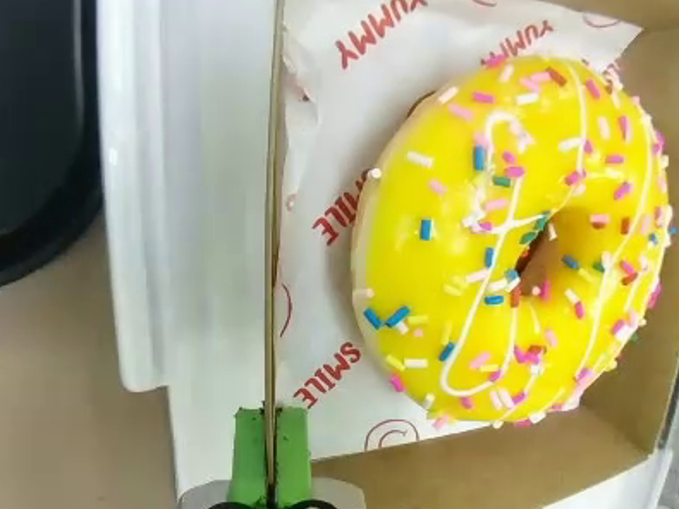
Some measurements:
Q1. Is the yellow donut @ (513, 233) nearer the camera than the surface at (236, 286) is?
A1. yes

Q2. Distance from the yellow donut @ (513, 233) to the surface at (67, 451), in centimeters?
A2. 18.9

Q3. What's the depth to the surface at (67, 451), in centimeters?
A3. 21.9

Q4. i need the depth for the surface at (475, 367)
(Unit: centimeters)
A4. 13.4

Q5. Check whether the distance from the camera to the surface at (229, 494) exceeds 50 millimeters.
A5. yes

